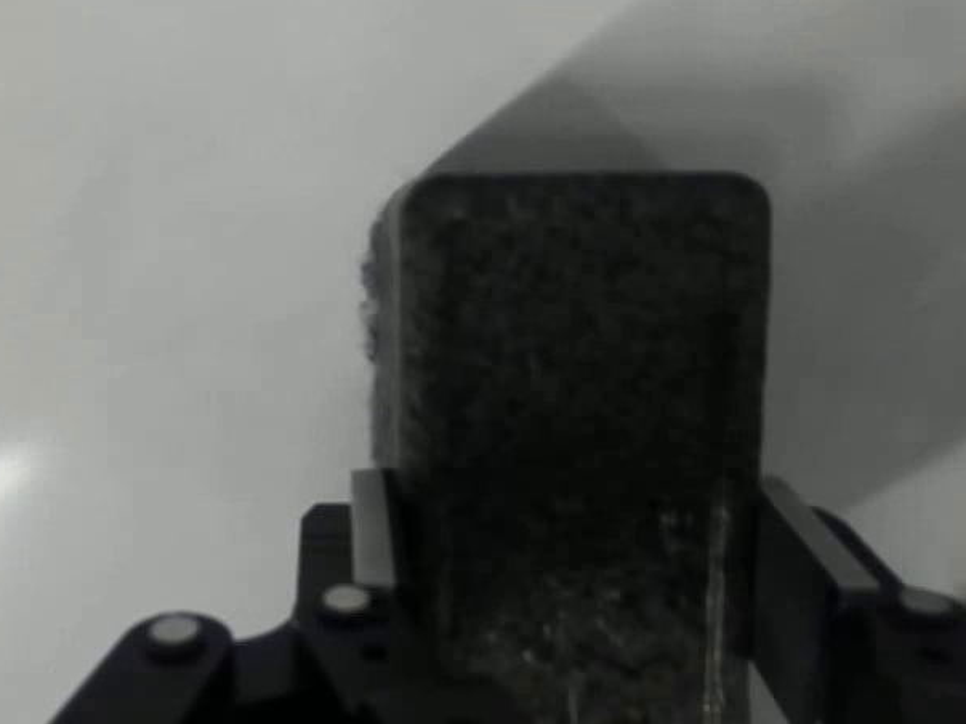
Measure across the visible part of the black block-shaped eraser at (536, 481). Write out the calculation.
Physical span ≈ 4.9 cm
Opposite edges: (393, 481), (755, 481)
Apparent span = 755 - 393 = 362 px
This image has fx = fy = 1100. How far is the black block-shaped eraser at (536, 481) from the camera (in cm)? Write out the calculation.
Depth = focal length × physical span / apparent span = 1100 × 4.9 / 362 = 14.9 cm
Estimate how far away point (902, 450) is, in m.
0.183
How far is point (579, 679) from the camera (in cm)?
15.0
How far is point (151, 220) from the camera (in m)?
0.175
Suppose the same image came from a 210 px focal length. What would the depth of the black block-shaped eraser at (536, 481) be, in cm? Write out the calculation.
Depth = focal length × physical span / apparent span = 210 × 4.9 / 362 = 2.8 cm
